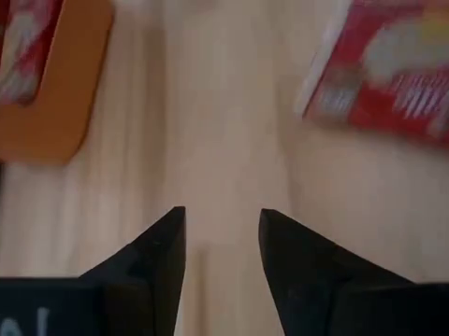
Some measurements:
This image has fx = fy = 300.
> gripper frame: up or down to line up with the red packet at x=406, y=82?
Up
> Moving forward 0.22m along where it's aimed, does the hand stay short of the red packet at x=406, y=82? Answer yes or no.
No
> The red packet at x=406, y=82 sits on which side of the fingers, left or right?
Right
